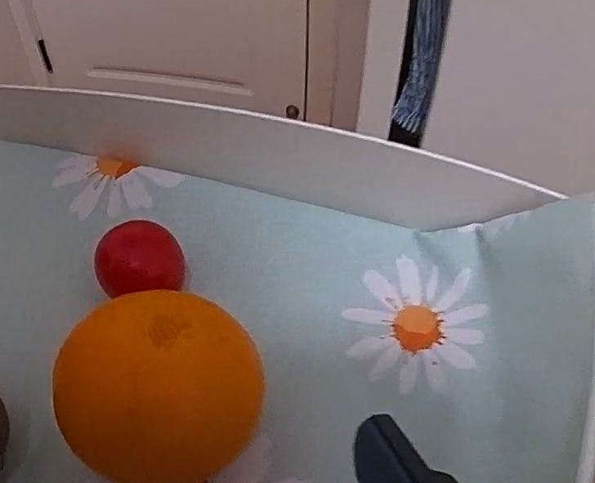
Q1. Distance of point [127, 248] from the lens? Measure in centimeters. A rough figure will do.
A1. 16 cm

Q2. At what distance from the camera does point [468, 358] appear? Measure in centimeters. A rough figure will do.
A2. 16 cm

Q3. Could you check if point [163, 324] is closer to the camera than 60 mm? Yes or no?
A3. no

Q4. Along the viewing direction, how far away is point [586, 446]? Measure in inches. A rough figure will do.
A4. 4 in

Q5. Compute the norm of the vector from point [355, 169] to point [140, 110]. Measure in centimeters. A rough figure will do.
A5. 9 cm

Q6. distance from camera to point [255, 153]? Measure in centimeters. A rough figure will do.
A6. 19 cm

